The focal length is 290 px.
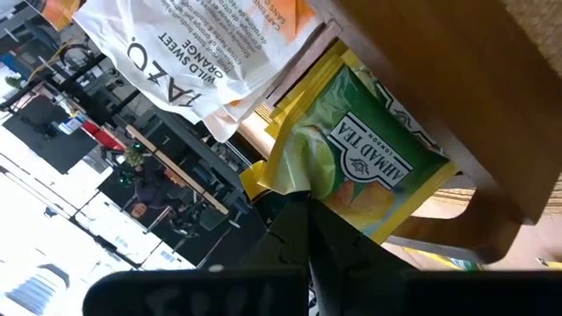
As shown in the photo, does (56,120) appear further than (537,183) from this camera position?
Yes

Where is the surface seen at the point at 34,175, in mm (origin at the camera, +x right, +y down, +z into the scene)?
(-2497, 154, 2821)

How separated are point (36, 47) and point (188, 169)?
2148 mm

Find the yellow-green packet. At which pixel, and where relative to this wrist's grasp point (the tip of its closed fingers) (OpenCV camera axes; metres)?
(360,171), offset (0.017, -0.015, -0.008)

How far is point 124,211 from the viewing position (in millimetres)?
2953

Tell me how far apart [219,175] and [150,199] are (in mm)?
729

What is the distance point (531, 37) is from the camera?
0.287ft

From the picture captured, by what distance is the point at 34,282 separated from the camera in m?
2.835

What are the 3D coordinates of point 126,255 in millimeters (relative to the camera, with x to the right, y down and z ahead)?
(-1709, 1033, 3060)

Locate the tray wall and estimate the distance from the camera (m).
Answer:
(475,114), 0.077 m

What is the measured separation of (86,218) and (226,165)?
1.575 metres

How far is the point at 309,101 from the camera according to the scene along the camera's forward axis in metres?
0.095

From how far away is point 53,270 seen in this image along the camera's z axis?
2.895 m

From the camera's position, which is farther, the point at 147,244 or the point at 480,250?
the point at 147,244

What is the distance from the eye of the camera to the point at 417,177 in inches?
4.07

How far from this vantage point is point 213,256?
3.609 meters

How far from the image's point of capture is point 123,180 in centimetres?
287.8

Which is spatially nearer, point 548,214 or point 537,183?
point 537,183

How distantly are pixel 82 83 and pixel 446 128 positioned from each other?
11.153ft
